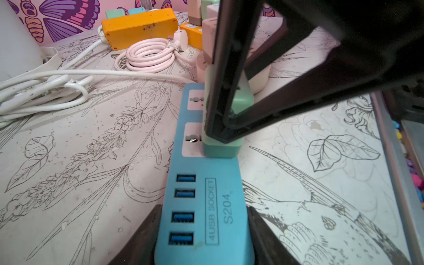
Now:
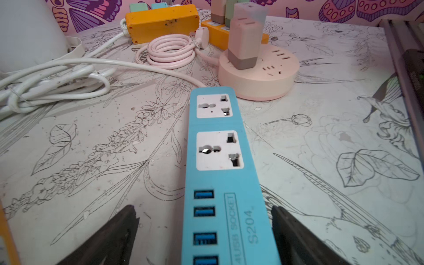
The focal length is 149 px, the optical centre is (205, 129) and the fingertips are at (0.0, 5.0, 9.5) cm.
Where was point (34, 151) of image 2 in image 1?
[8, 167]
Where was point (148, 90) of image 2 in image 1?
[127, 95]
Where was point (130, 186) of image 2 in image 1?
[110, 193]
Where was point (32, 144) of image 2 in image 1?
[6, 160]
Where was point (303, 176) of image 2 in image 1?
[277, 166]
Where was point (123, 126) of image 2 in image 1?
[103, 134]
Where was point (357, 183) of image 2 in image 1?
[325, 167]
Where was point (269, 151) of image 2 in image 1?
[246, 144]
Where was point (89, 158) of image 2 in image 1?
[66, 168]
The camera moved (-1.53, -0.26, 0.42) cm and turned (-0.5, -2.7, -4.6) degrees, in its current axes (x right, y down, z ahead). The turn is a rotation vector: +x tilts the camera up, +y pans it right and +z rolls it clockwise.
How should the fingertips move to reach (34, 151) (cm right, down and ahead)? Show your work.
In image 1: (8, 167)
Lens distortion: small
Without the rotation = (8, 167) rotated by (0.5, 2.7, 4.6) degrees = (24, 149)
Shift in x = 24 - 34 = -10 px
Pixels from centre = 24 - 205 = -181 px
Depth = (focal length × move right - pixels from centre × move ahead) / shift = (149 × (-1.53) - (-181) × 0.42) / (-10) = (-227.97 - (-76.02)) / (-10) = -151.95 / (-10) = 15.2 cm
Right of the camera ≈ -17.5 cm
Down from the camera ≈ 2.1 cm
Offset = (right, down, depth) - fingertips = (-17.5, 2.1, 15.2) - (0.0, 5.0, 9.5) = (-17.5, -2.9, 5.7) cm
Between the fingers? no
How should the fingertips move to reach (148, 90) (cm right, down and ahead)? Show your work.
In image 1: (127, 95)
Lens distortion: small
Without the rotation = (127, 95) rotated by (0.5, 2.7, 4.6) degrees = (139, 89)
Shift in x = 139 - 148 = -9 px, too small to triangulate
Estimated depth ≈ 21.6 cm
Right of the camera ≈ -8.3 cm
Down from the camera ≈ -5.4 cm
Offset = (right, down, depth) - fingertips = (-8.3, -5.4, 21.6) - (0.0, 5.0, 9.5) = (-8.3, -10.4, 12.1) cm
Between the fingers? no
